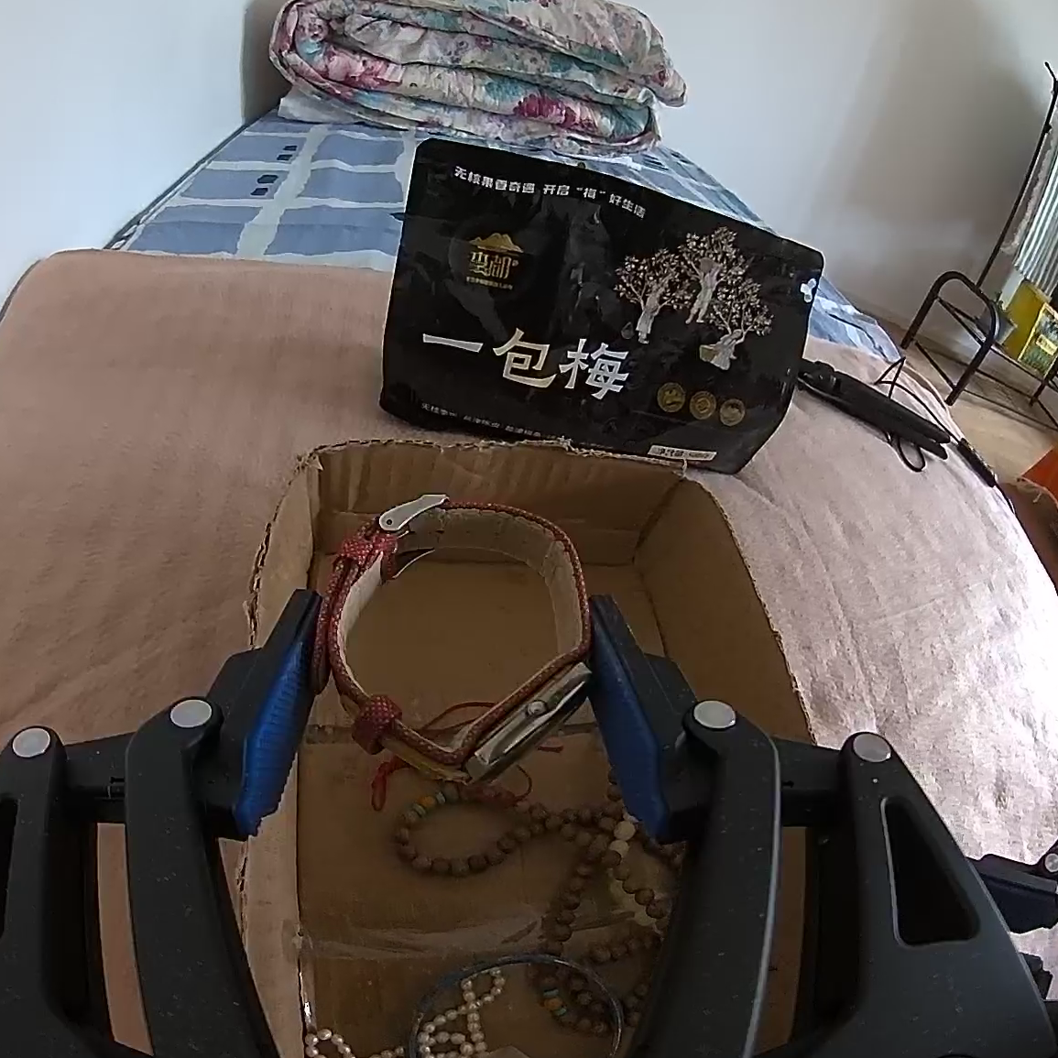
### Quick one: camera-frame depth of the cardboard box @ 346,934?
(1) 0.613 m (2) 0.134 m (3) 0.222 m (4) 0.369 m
2

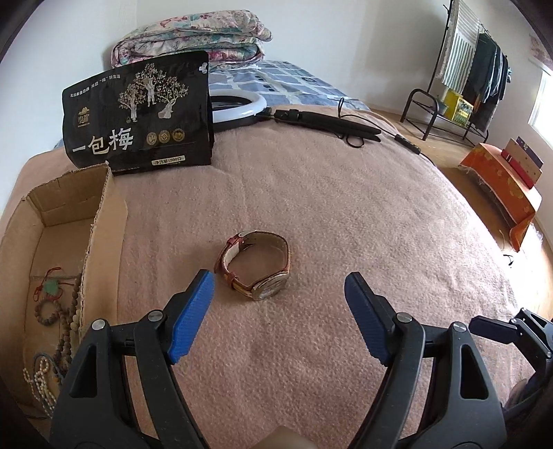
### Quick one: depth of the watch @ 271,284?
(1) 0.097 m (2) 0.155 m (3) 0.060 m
2

